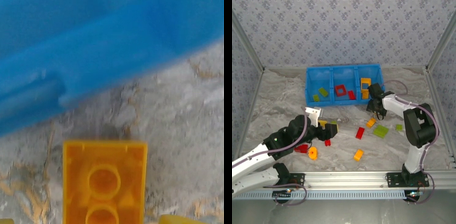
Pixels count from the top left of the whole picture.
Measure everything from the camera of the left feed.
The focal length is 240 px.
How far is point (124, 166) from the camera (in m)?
0.09
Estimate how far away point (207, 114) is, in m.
0.11
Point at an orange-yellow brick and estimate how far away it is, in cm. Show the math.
Position in the image: (103, 198)
Endpoints: (63, 200), (144, 203)
Apparent span = √((144 − 63)² + (203 − 200)²) = 81 px
Actual span ≈ 3.2 cm
Depth = focal length × actual span / apparent span = 240 × 3.2 / 81 = 9.5 cm
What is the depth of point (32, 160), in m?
0.12
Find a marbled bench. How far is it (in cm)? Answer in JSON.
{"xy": [206, 131], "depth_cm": 10.9}
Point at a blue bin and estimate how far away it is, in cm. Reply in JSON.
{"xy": [71, 45], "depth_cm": 5.4}
